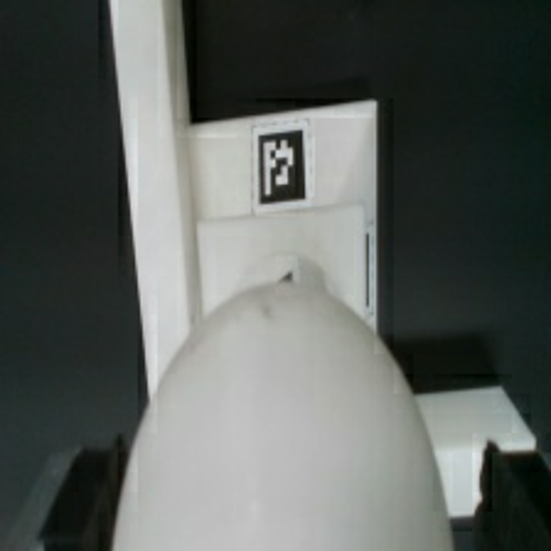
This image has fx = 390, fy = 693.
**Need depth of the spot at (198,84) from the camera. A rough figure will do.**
I'd say 18 centimetres.

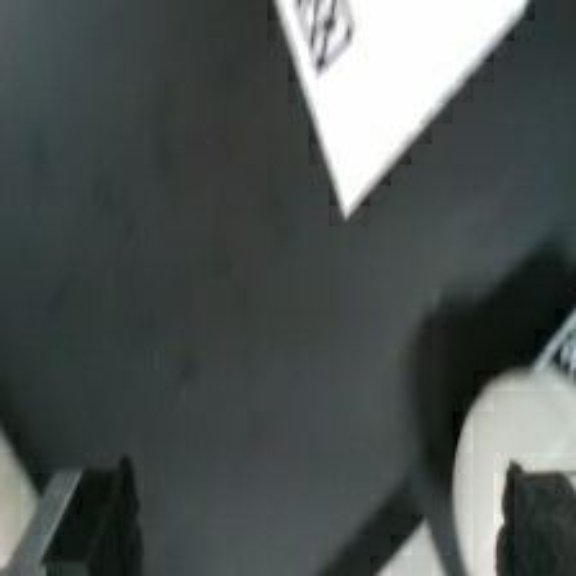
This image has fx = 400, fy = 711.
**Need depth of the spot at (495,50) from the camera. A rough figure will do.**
I'd say 18 centimetres.

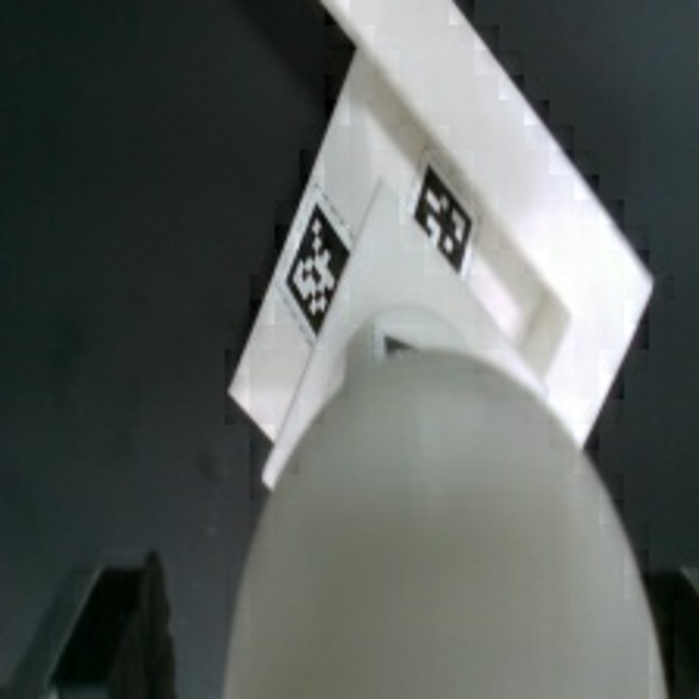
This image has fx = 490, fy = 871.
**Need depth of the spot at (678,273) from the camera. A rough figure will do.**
I'd say 19 centimetres.

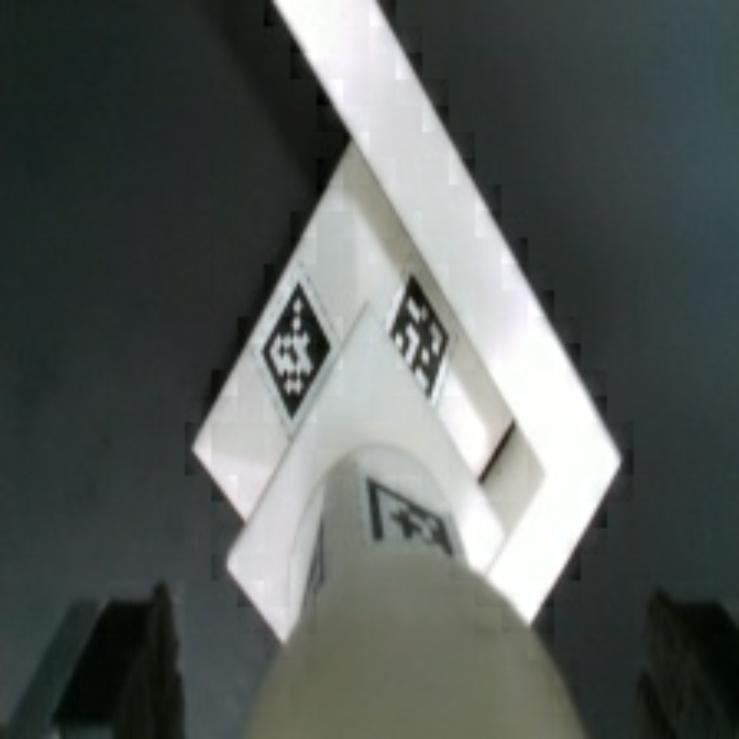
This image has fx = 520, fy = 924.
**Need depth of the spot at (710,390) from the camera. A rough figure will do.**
I'd say 22 centimetres.

